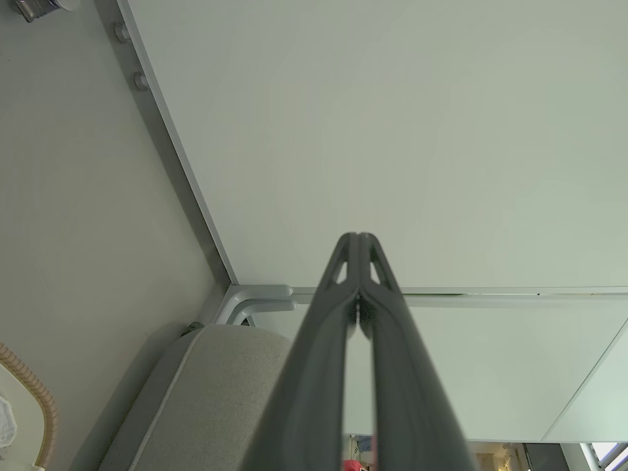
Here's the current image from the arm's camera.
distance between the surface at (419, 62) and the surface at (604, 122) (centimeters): 35.9
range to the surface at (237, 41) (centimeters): 55.8
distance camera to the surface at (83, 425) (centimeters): 57.8
